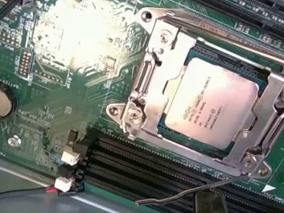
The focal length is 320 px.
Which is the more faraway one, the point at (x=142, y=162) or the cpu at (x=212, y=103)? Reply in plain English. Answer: Probably the point at (x=142, y=162).
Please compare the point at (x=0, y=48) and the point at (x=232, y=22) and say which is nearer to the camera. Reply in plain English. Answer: The point at (x=232, y=22) is closest.
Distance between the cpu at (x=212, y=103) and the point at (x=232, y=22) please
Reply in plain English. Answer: I get 4.1 centimeters.
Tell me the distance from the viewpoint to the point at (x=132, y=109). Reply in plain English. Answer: 17.4 centimeters, roughly.
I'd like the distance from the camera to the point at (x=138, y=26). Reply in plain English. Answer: The depth is 16.2 centimeters.
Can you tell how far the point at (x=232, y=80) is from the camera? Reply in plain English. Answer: It's roughly 15.3 centimeters from the lens.
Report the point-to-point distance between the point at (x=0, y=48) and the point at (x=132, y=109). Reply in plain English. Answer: It comes to 7.9 centimeters.
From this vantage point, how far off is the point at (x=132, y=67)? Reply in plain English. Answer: 17.1 centimeters or so.
